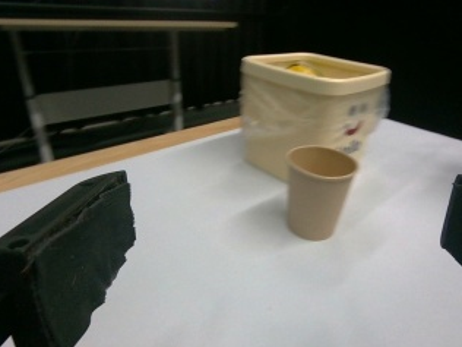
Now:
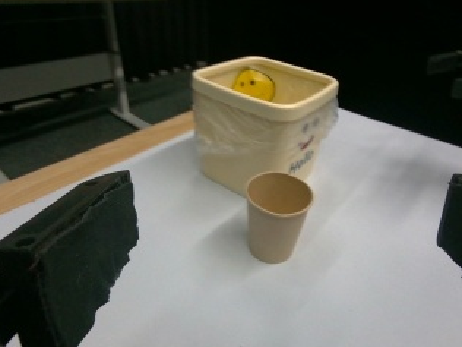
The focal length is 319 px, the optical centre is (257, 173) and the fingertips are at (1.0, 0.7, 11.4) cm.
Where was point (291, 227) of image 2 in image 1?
[333, 195]
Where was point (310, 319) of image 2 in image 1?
[350, 295]
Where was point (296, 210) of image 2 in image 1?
[339, 174]
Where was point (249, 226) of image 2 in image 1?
[288, 205]
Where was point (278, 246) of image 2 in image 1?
[318, 217]
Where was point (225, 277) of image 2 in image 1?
[260, 247]
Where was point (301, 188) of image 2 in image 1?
[346, 160]
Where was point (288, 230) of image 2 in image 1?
[330, 198]
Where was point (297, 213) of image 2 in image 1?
[340, 177]
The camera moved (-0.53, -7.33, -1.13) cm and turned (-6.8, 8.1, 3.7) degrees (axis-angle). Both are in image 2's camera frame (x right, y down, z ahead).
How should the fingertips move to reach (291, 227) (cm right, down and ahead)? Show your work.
In image 1: (333, 195)
Lens distortion: small
With the camera's turn undone = (333, 195) rotated by (6.8, -8.1, -3.7) degrees = (287, 154)
Shift in y = 154 - 227 = -73 px
Pixels from centre = 154 - 173 = -19 px
Depth = (focal length * move down - pixels from centre * move ahead) / shift = (319 * (-7.33) - (-19) * (-1.13)) / (-73) = (-2338.27 - 21.47) / (-73) = -2359.74 / (-73) = 32.3 cm
Right of the camera = (x - centre x) * depth / focal length = (291 - 257) * 32.3 / 319 = 3.4 cm
Down from the camera = (y - centre y) * depth / focal length = (227 - 173) * 32.3 / 319 = 5.5 cm
Offset = (right, down, depth) - fingertips = (3.4, 5.5, 32.3) - (1.0, 0.7, 11.4) = (2.4, 4.8, 20.9) cm
If I closed now, would that point be between the fingertips? no
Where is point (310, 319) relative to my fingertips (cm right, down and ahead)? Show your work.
In image 1: (350, 295)
Lens distortion: small
With the camera's turn undone = (350, 295) rotated by (6.8, -8.1, -3.7) degrees = (306, 246)
Shift in y = 246 - 319 = -73 px
Pixels from centre = 246 - 173 = 73 px
Depth = (focal length * move down - pixels from centre * move ahead) / shift = (319 * (-7.33) - 73 * (-1.13)) / (-73) = (-2338.27 - (-82.49)) / (-73) = -2255.78 / (-73) = 30.9 cm
Right of the camera ≈ 5.2 cm
Down from the camera ≈ 14.4 cm
Offset = (right, down, depth) - fingertips = (5.2, 14.4, 30.9) - (1.0, 0.7, 11.4) = (4.2, 13.7, 19.5) cm
If I closed now, would that point be between the fingertips? no
